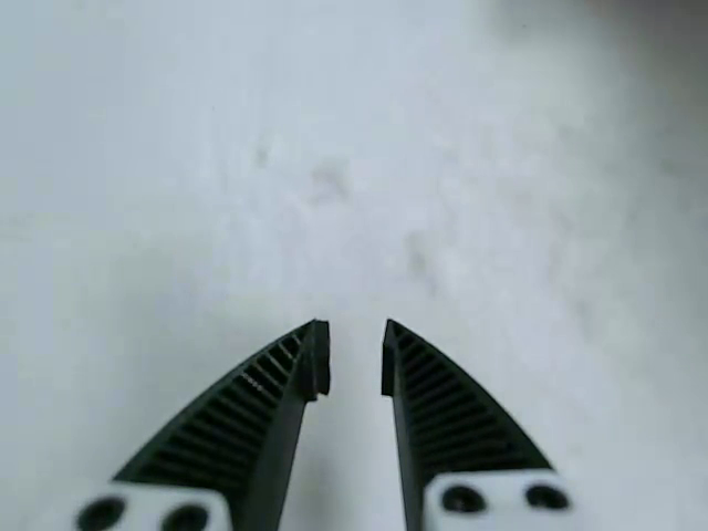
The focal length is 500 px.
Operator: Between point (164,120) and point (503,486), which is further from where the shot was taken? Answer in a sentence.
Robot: That's point (164,120).
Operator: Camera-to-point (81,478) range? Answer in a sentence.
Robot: That's 18.2 centimetres.
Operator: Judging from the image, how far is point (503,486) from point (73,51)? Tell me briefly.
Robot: Approximately 30.1 centimetres.
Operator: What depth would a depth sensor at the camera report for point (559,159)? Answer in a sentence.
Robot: I'd say 18.2 centimetres.
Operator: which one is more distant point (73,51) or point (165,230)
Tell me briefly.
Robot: Farther: point (73,51)
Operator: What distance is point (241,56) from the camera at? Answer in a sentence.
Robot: Its depth is about 23.9 centimetres.
